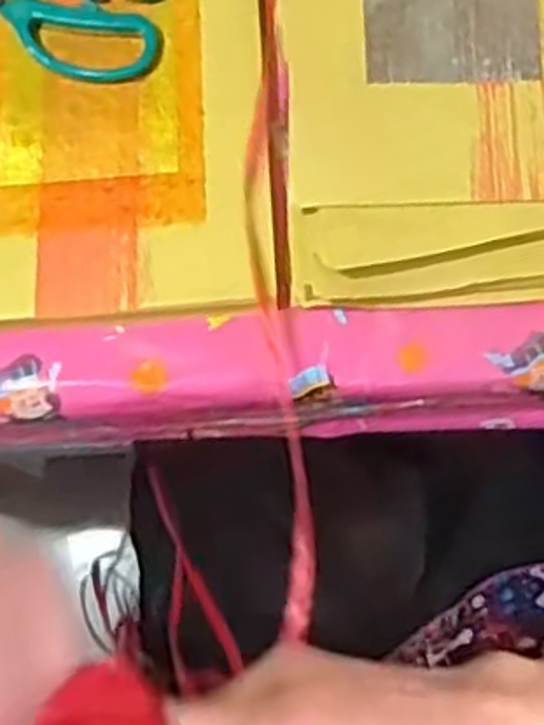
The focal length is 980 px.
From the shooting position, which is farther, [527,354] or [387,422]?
[387,422]

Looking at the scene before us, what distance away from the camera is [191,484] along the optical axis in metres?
0.87

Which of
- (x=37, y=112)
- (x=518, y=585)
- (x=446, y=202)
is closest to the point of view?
(x=446, y=202)

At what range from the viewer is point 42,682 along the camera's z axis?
0.20 m

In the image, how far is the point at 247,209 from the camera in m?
0.48

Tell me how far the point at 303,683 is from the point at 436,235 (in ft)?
0.68

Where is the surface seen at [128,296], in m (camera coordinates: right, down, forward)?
(-0.068, -0.033, 0.482)

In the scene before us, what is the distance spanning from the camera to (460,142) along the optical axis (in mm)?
463

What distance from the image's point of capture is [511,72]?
18.30 inches

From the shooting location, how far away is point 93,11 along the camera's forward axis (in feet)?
1.68

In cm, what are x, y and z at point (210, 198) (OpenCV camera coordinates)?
(-3.1, -8.2, 48.9)

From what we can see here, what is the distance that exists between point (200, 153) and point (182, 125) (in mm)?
19

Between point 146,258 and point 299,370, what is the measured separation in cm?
9.3

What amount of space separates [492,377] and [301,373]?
0.09 m

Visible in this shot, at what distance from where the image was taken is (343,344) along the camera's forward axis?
1.584ft

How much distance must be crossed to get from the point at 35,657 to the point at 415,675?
8.25 inches

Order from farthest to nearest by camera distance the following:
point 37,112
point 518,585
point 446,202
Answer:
point 518,585
point 37,112
point 446,202

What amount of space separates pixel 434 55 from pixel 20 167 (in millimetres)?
217

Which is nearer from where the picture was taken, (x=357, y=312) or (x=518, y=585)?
(x=357, y=312)

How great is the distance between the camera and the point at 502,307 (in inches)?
18.52

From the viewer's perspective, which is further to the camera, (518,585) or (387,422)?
(518,585)

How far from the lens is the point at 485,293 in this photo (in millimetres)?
466

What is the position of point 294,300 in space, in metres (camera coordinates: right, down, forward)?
(0.011, -0.031, 0.483)
